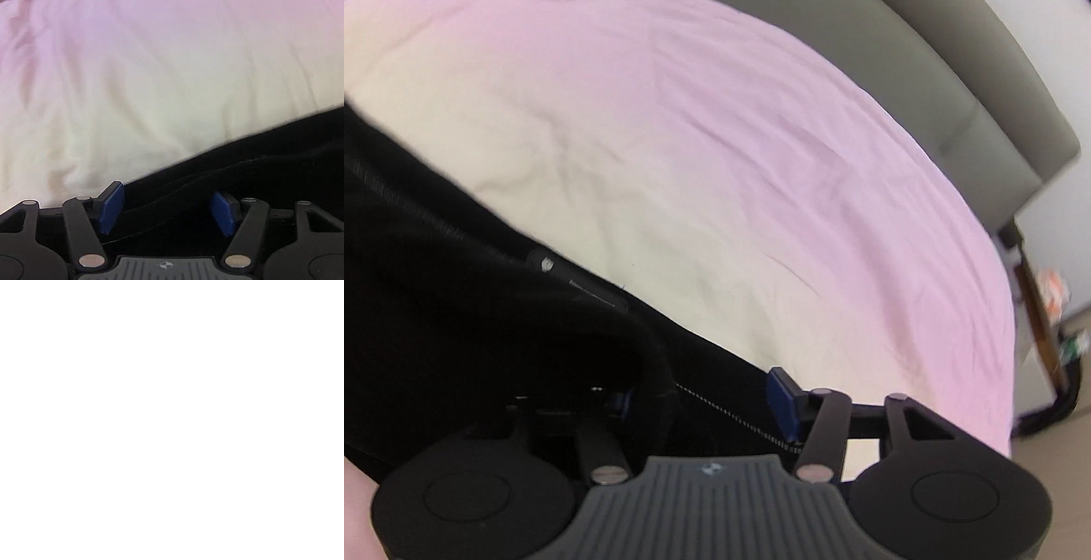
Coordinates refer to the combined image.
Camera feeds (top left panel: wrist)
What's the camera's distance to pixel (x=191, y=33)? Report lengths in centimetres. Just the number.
27.7

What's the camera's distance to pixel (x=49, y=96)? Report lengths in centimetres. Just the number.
26.1

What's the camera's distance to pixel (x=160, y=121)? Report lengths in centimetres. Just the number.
23.1

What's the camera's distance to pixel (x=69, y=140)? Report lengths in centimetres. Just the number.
23.1

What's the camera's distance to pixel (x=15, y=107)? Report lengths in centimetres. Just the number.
26.0

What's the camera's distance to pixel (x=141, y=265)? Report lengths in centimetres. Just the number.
6.3

